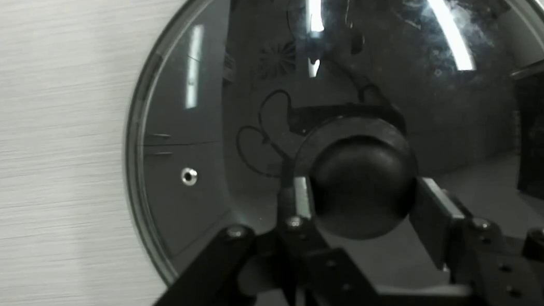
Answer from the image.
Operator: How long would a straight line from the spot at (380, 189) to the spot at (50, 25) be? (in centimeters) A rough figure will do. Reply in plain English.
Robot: In the real scene, the spot at (380, 189) and the spot at (50, 25) are separated by 32 centimeters, point to point.
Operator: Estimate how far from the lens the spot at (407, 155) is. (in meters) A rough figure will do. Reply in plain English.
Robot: Seen from the camera, the spot at (407, 155) lies at a depth of 0.16 meters.
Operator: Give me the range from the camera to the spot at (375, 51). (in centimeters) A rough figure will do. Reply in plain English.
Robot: The camera sees the spot at (375, 51) at a depth of 19 centimeters.
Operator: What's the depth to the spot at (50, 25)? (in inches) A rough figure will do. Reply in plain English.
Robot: The spot at (50, 25) lies at roughly 13 inches from the camera.
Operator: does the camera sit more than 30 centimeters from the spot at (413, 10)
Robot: nope
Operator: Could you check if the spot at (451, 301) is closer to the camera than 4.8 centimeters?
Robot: nope
